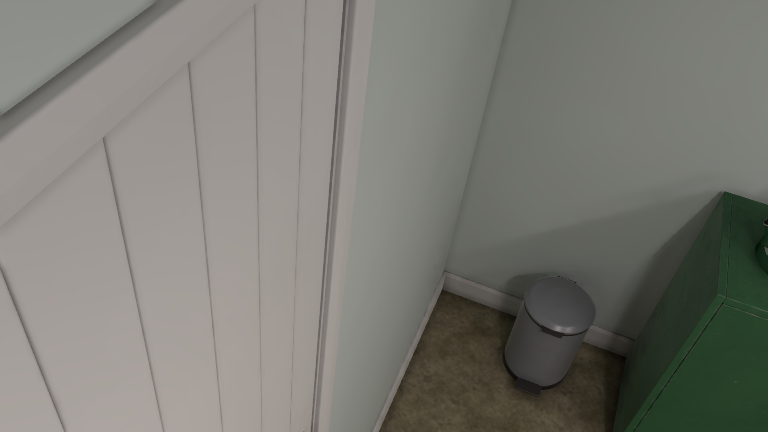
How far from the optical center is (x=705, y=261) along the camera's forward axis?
2153 millimetres

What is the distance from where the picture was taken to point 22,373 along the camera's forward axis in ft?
1.51

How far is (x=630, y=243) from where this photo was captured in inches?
99.14

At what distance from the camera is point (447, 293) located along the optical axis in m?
3.00

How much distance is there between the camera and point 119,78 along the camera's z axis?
1.398 ft

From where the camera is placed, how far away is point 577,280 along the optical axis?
2718mm

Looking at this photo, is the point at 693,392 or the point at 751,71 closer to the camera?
the point at 751,71

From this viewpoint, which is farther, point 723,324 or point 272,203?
point 723,324

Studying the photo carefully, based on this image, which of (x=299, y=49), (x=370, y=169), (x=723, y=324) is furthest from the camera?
(x=723, y=324)

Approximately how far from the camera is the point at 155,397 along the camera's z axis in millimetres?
670

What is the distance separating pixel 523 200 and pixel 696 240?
57.5 centimetres

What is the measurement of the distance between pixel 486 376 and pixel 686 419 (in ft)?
2.37

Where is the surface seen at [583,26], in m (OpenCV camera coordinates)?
(0.569, -0.540, 2.088)

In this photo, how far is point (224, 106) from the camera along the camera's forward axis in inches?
23.74

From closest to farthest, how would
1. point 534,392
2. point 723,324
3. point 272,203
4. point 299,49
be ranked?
point 299,49 → point 272,203 → point 723,324 → point 534,392

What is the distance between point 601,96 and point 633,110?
0.10 m

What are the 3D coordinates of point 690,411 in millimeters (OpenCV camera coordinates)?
(938, 598, 2239)

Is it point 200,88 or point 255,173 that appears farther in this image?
point 255,173

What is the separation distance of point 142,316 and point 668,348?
6.473ft

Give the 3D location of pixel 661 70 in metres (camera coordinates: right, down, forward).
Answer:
(0.791, -0.415, 2.085)

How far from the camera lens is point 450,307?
115.92 inches

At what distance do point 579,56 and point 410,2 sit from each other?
48.74 inches

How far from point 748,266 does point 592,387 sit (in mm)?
924
